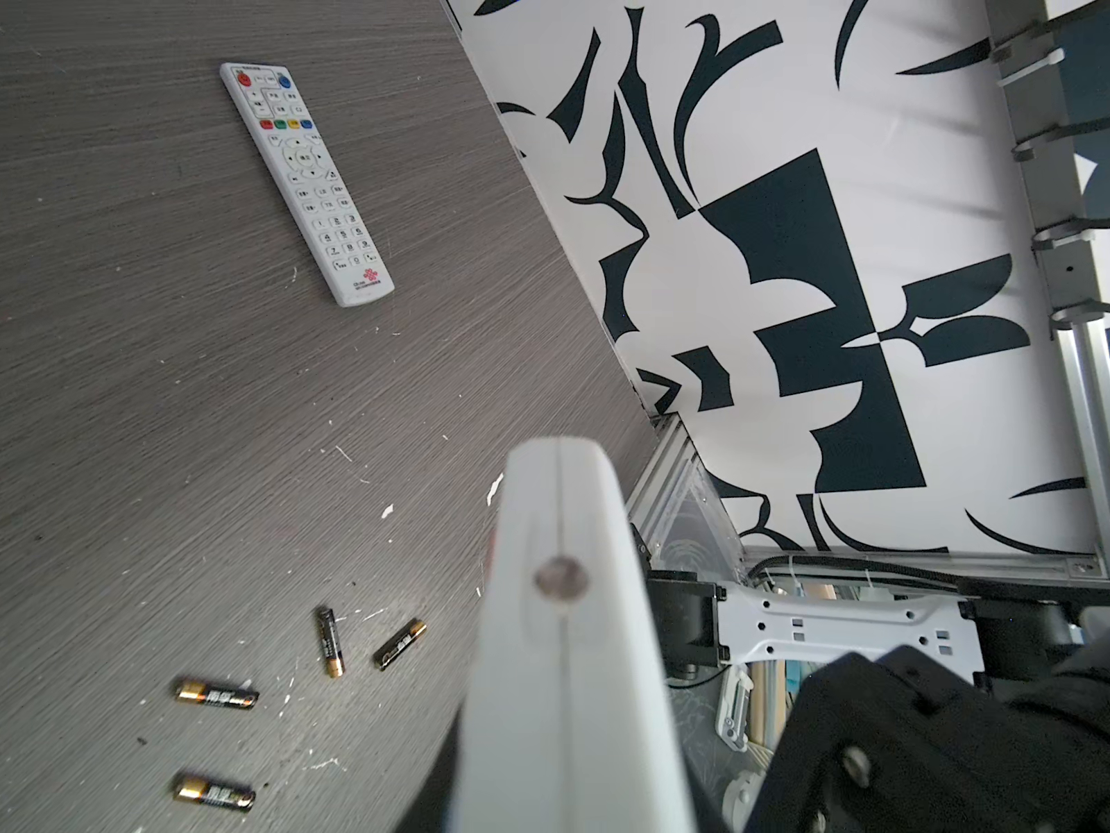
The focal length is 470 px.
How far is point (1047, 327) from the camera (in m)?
0.46
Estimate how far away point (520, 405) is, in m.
0.51
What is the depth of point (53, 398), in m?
0.26
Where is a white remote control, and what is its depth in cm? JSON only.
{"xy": [265, 94], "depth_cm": 35.8}
